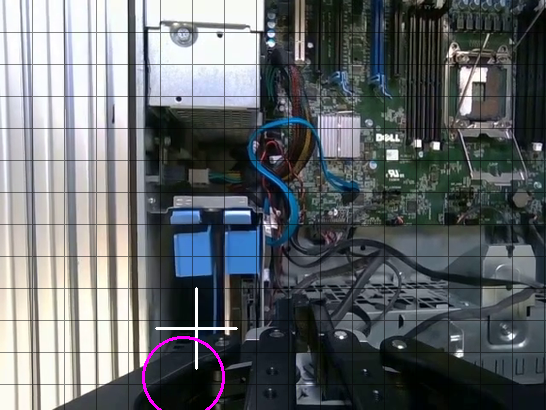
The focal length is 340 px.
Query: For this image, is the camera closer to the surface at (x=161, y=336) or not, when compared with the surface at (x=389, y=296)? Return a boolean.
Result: True
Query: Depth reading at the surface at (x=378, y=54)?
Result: About 33.8 centimetres.
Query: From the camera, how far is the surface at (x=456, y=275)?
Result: About 30.1 centimetres.
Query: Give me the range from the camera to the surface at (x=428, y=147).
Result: About 33.8 centimetres.
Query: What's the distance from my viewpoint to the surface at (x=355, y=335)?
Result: About 11.6 centimetres.
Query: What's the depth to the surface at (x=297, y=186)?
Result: About 34.3 centimetres.
